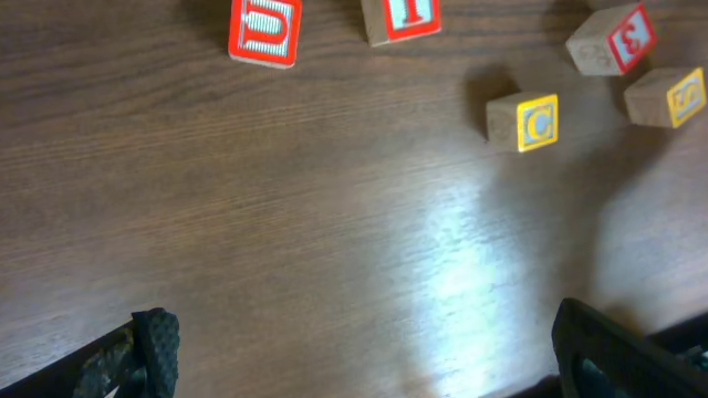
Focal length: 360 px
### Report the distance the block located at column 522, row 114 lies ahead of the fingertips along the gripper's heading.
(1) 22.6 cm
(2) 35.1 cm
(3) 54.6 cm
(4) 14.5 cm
4

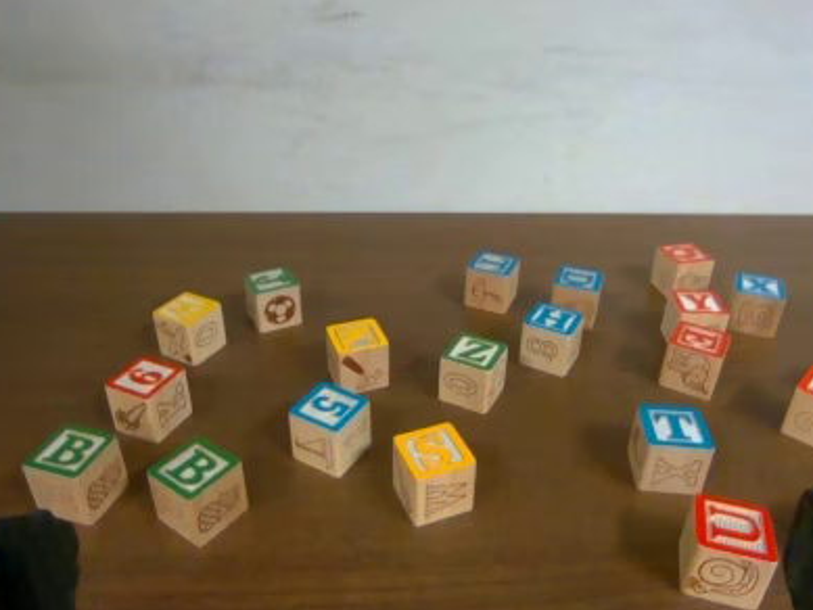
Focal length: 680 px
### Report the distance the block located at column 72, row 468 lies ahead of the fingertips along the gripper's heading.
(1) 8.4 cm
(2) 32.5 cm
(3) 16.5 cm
3

